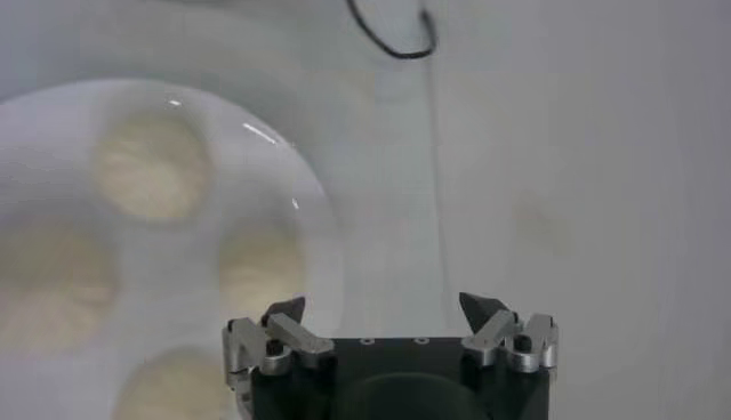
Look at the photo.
Depth-wise, which is further back, the surface at (559,146) or the surface at (190,316)? Tell me briefly.
Answer:
the surface at (559,146)
Depth-wise, which is further back, the surface at (433,309) or the surface at (210,29)? Tell me briefly.
Answer:
the surface at (433,309)
Depth-wise, which is further back, the surface at (618,136) or the surface at (167,377)? Tell me briefly.
Answer:
the surface at (618,136)
Find the depth of the surface at (660,357). Round it. Tell me briefly.
Answer:
Somewhere near 34 centimetres.
How far do you reckon the surface at (190,316) is from the surface at (618,136)? Round it. Tell me briefly.
Answer:
Straight line: 42 centimetres.
What's the 3D distance the surface at (559,146) to the surface at (433,309)? Round it. Tell me briefly.
Answer:
About 25 centimetres apart.
